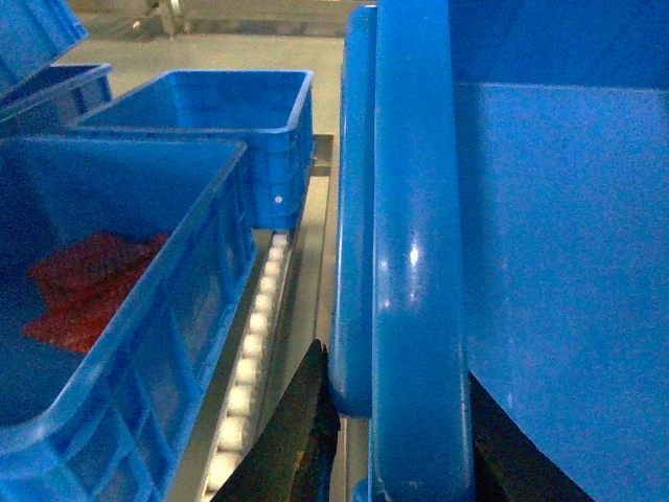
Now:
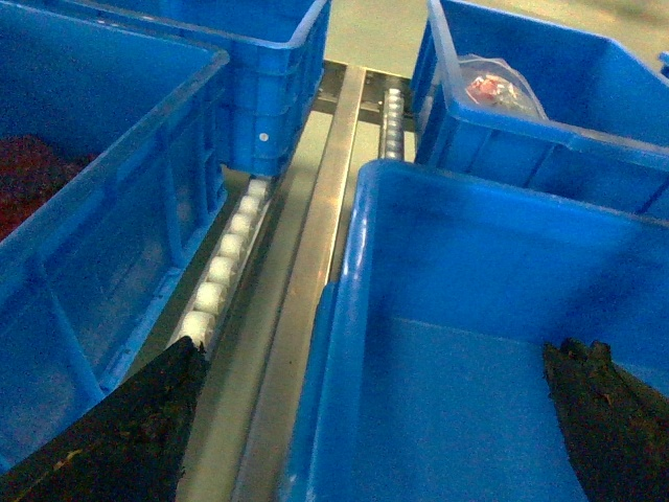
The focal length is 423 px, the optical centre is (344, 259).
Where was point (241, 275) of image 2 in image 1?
[280, 304]
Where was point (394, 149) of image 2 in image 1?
hidden
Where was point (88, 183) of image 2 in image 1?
[181, 237]
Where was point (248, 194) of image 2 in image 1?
[273, 245]
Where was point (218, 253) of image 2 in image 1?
[260, 291]
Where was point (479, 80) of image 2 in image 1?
hidden
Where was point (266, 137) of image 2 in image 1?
[280, 199]
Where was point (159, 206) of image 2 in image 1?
[216, 256]
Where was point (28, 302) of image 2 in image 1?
[161, 311]
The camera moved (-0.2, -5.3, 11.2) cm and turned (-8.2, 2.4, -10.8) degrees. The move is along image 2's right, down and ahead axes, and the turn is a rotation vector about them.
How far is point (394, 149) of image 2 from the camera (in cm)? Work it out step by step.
Same point in image 1: hidden, so can't triangulate
Depth ≈ 69.7 cm
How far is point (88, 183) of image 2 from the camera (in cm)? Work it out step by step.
Same point in image 1: (181, 237)
Lens distortion: small
With the camera's turn undone = (181, 237) rotated by (8.2, -2.4, 10.8) degrees = (169, 141)
Parallax in x = 169 - 88 = 81 px
Pixels from centre = 169 - 344 = -175 px
Depth = (focal length × move right - pixels from centre × move ahead) / parallax = (423 × (-0.2) - (-175) × 11.2) / 81 = (-84.6 - (-1960)) / 81 = 1875.4 / 81 = 23.2 cm
